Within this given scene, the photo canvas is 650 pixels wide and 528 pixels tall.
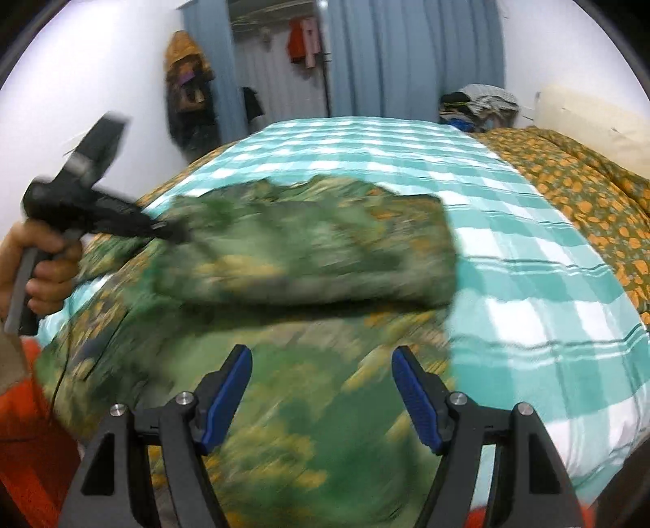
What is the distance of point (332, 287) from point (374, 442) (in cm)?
13.6

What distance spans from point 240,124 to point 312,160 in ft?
7.32

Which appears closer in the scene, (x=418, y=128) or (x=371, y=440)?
(x=371, y=440)

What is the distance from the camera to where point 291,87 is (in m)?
3.02

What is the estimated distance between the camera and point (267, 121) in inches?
135.90

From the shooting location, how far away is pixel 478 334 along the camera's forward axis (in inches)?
8.54

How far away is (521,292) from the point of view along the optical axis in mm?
254

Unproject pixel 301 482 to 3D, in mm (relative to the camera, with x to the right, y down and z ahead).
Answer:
(-12, 126, 118)

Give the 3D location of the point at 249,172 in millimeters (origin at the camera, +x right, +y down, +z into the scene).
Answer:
(-221, -342, 711)

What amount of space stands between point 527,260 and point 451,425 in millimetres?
388

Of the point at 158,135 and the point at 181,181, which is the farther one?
the point at 158,135

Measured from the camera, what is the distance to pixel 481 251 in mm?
333

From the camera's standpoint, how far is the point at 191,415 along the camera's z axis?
64 millimetres

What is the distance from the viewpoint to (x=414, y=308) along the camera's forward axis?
230 millimetres

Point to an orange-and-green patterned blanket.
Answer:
(589, 191)

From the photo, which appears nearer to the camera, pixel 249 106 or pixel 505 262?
pixel 505 262

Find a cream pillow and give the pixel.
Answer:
(589,118)

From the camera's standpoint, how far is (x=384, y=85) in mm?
1718

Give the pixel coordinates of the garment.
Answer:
(317,252)

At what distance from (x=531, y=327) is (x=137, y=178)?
2638mm
